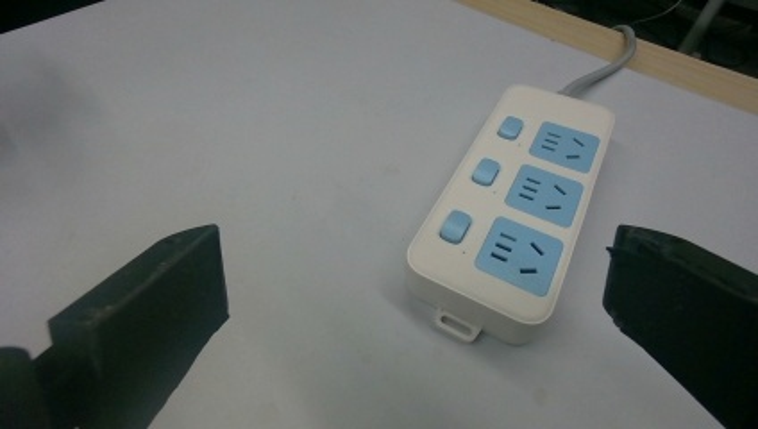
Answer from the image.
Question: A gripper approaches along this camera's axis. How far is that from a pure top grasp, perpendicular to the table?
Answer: 37°

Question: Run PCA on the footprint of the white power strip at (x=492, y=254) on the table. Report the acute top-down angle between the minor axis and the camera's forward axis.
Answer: 60°

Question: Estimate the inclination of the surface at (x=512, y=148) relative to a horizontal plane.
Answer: 1°

